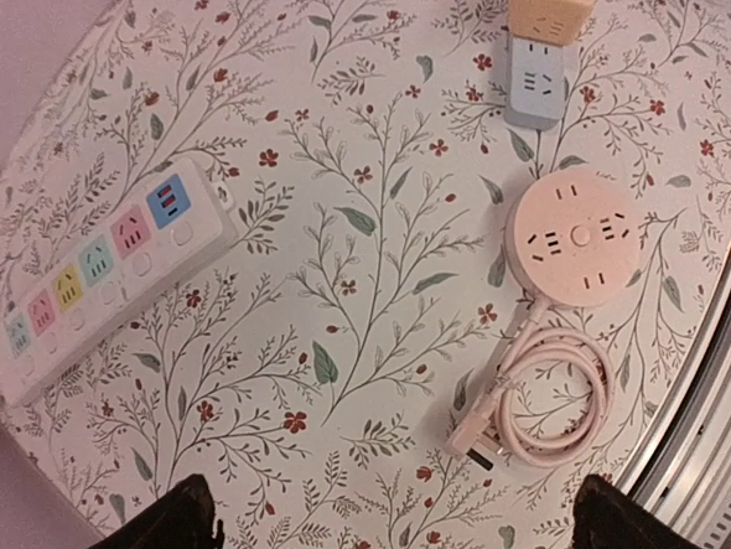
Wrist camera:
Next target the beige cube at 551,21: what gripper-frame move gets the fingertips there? 11.9 cm right, 16.1 cm up, 26.1 cm forward.
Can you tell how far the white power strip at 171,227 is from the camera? 28.7 cm.
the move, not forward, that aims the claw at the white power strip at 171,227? 16.8 cm left, 0.8 cm up.
